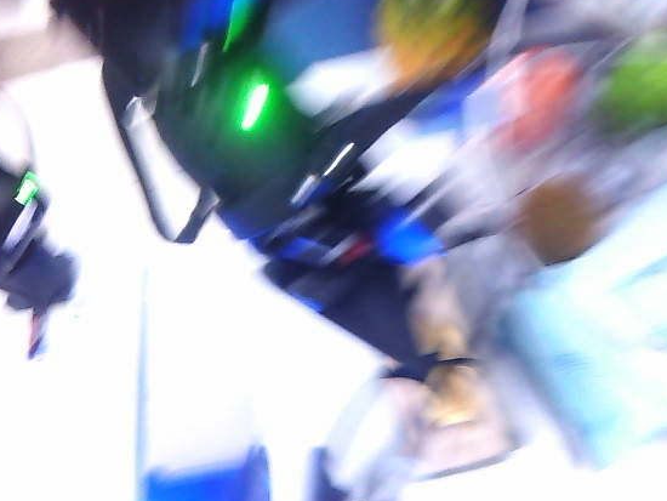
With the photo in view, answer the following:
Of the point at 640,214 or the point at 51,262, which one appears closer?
the point at 640,214

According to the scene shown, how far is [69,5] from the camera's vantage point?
16.3 cm

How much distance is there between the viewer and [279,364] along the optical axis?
423 millimetres

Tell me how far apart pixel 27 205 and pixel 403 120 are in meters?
0.30

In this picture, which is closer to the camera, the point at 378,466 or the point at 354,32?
the point at 378,466

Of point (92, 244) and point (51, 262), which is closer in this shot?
point (51, 262)

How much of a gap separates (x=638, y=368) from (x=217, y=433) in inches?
11.20

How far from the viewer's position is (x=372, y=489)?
36.8cm

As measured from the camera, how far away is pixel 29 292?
44.5 cm

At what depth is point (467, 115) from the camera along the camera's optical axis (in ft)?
0.71

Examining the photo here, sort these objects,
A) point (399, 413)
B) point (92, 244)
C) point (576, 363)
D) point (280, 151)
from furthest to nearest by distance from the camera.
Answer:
point (92, 244), point (399, 413), point (576, 363), point (280, 151)

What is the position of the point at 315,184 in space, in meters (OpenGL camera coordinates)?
(-0.006, 0.023, -0.191)

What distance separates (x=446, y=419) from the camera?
0.38 m

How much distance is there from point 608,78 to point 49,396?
1.670ft

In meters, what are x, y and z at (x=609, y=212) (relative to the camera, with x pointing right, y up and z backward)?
(0.225, 0.031, -0.450)

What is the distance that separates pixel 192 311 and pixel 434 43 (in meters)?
0.31

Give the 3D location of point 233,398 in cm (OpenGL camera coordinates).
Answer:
(-7.4, -11.0, -41.4)

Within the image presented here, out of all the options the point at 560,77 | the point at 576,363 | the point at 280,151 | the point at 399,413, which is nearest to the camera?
the point at 280,151

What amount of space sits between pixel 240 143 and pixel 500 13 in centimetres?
39.5

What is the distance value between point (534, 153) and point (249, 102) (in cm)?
34.7

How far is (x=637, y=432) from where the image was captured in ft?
1.07

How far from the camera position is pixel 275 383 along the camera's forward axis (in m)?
0.41

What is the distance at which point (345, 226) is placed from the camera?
0.18 meters
